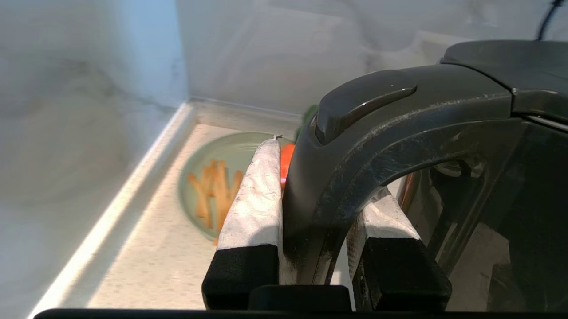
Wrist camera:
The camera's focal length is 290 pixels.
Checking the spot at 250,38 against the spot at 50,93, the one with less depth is the spot at 50,93.
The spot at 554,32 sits 35.5 cm from the camera.
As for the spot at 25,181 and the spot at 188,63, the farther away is the spot at 188,63.
